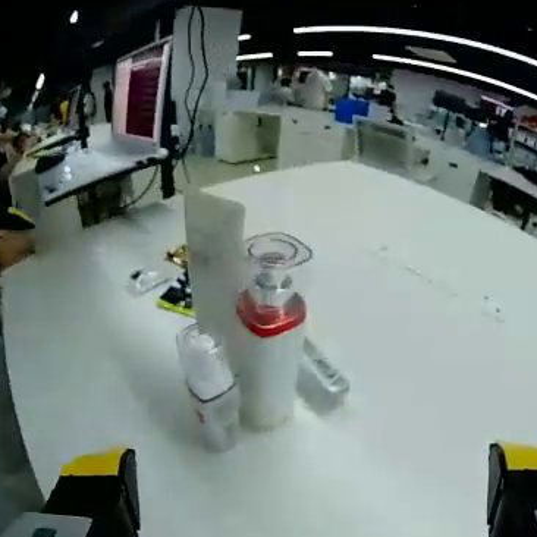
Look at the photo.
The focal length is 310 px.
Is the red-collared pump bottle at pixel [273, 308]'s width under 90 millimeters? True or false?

true

